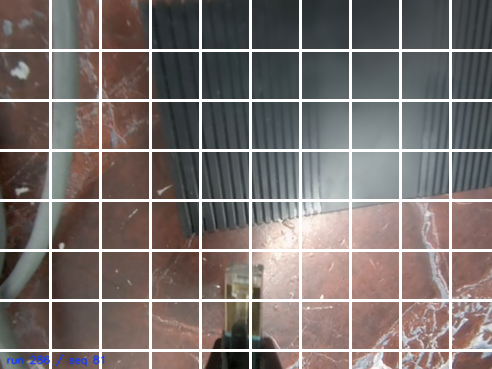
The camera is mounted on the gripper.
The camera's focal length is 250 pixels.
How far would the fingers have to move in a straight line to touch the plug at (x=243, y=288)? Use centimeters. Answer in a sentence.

The Euclidean distance from the gripper fingertips to the plug at (x=243, y=288) is 2.9 cm.

